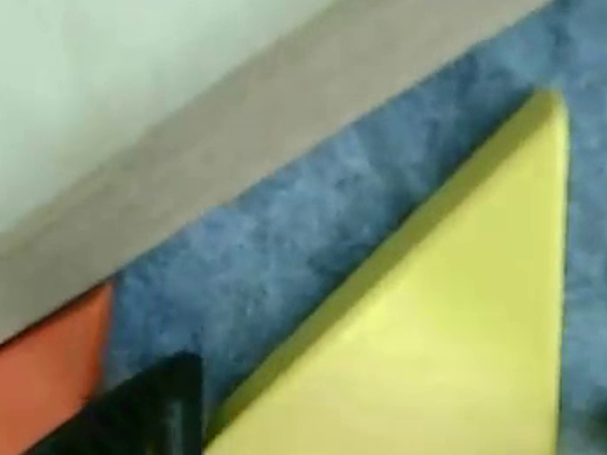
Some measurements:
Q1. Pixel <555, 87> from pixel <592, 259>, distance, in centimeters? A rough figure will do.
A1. 2

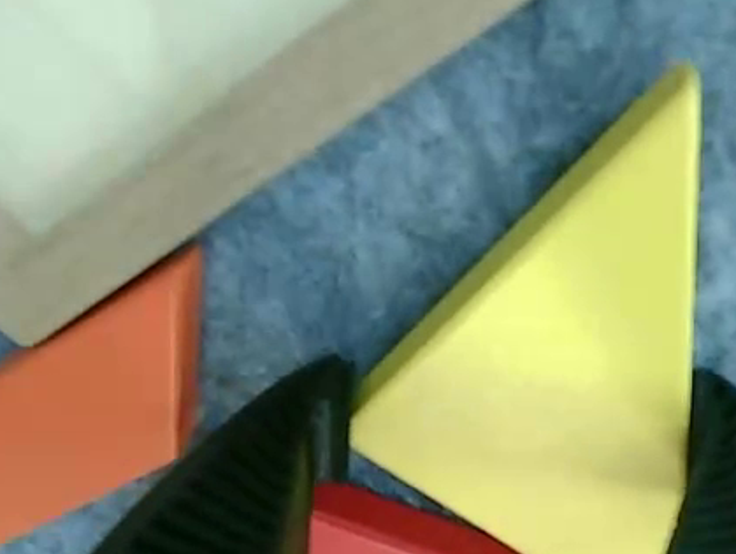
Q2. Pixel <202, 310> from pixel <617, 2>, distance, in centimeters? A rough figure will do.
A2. 7

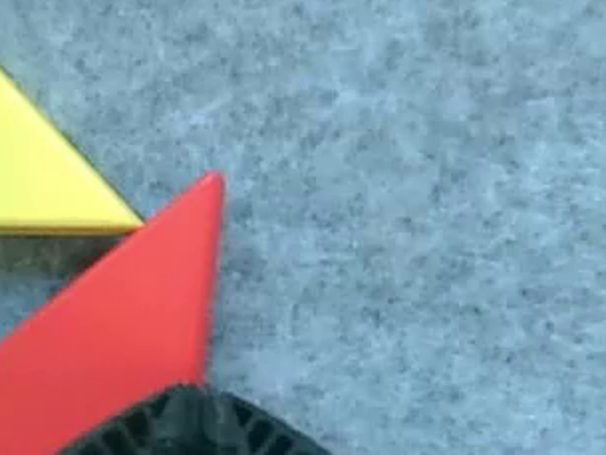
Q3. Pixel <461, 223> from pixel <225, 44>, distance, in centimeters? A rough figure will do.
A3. 5

